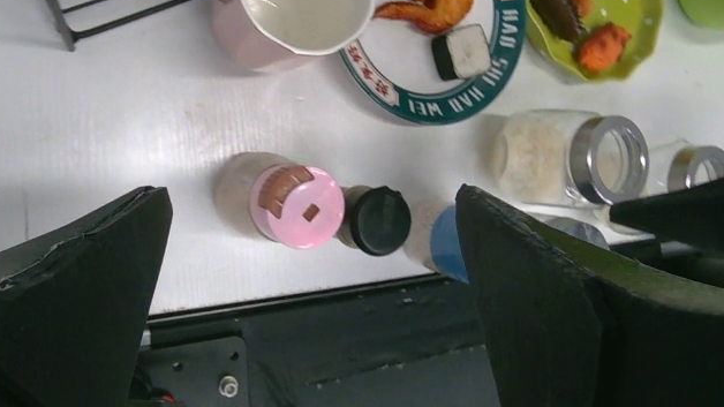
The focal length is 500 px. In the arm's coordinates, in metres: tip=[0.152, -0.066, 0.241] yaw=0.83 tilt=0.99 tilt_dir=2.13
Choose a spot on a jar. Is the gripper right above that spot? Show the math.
Jar: at (568, 153)
Going straight down, the gripper lands at: (192, 175)
Offset right in the picture ≈ 0.266 m
Offset up in the picture ≈ 0.018 m
Picture right, in the arm's axes = (cos(yaw), sin(yaw)) = (cos(0.83), sin(0.83)) = (0.675, 0.738)
Picture up, in the arm's axes = (-sin(yaw), cos(yaw)) = (-0.738, 0.675)
Move = offset right × picture right + offset up × picture up = 0.266 × (0.675, 0.738) + 0.018 × (-0.738, 0.675) = (0.166, 0.208) m
New position = tip + move = (0.152, -0.066) + (0.166, 0.208) = (0.318, 0.142) m
Distance to move = √(0.166² + 0.208²) = 0.266 m
Lined up (within 0.02 m)? 0.266 ≥ 0.02, so no
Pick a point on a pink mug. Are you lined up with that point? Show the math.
Pink mug: at (293, 0)
Going straight down, the gripper lands at: (192, 175)
Offset right in the picture ≈ 0.061 m
Offset up in the picture ≈ 0.124 m
Picture right, in the arm's axes = (cos(yaw), sin(yaw)) = (cos(0.83), sin(0.83)) = (0.675, 0.738)
Picture up, in the arm's axes = (-sin(yaw), cos(yaw)) = (-0.738, 0.675)
Move = offset right × picture right + offset up × picture up = 0.061 × (0.675, 0.738) + 0.124 × (-0.738, 0.675) = (-0.050, 0.129) m
New position = tip + move = (0.152, -0.066) + (-0.050, 0.129) = (0.102, 0.063) m
Distance to move = √((-0.050)² + 0.129²) = 0.138 m
Lined up (within 0.02 m)? 0.138 ≥ 0.02, so no
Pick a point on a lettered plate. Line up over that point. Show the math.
Lettered plate: at (389, 60)
Going straight down, the gripper lands at: (192, 175)
Offset right in the picture ≈ 0.157 m
Offset up in the picture ≈ 0.095 m
Picture right, in the arm's axes = (cos(yaw), sin(yaw)) = (cos(0.83), sin(0.83)) = (0.675, 0.738)
Picture up, in the arm's axes = (-sin(yaw), cos(yaw)) = (-0.738, 0.675)
Move = offset right × picture right + offset up × picture up = 0.157 × (0.675, 0.738) + 0.095 × (-0.738, 0.675) = (0.036, 0.180) m
New position = tip + move = (0.152, -0.066) + (0.036, 0.180) = (0.188, 0.114) m
Distance to move = √(0.036² + 0.180²) = 0.184 m
Lined up before moving (within 0.02 m)? 0.184 ≥ 0.02, so no
